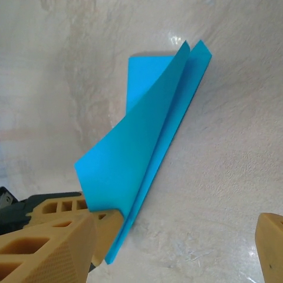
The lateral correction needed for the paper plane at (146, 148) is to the left.
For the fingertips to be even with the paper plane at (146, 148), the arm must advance 72 millimeters.
